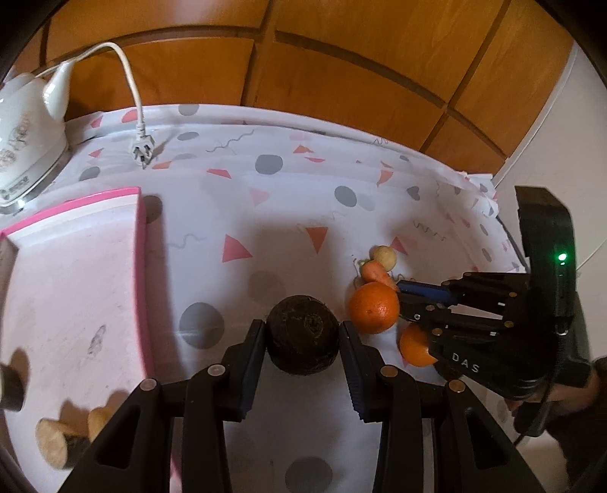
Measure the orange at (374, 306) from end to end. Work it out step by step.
Real span ≈ 3.8 cm
Edges: (349, 312), (399, 302)
Span in the image = √((399 - 349)² + (312 - 302)²) = 51 px
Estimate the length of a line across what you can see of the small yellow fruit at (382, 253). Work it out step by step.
Real span ≈ 2.7 cm
Edges: (374, 246), (395, 265)
Span in the image = √((395 - 374)² + (265 - 246)²) = 28 px
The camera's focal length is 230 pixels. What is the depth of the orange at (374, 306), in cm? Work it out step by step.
Depth = focal length × real span / span in the image = 230 × 3.8 / 51 = 17.1 cm
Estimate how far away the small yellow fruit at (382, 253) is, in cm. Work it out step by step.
Depth = focal length × real span / span in the image = 230 × 2.7 / 28 = 22.2 cm
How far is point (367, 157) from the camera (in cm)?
35.7
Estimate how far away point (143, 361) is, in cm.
8.8
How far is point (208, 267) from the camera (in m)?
0.16
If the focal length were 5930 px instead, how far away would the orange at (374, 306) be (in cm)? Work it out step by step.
Depth = focal length × real span / span in the image = 5930 × 3.8 / 51 = 441.8 cm
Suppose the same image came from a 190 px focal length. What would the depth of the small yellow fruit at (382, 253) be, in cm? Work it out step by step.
Depth = focal length × real span / span in the image = 190 × 2.7 / 28 = 18.3 cm
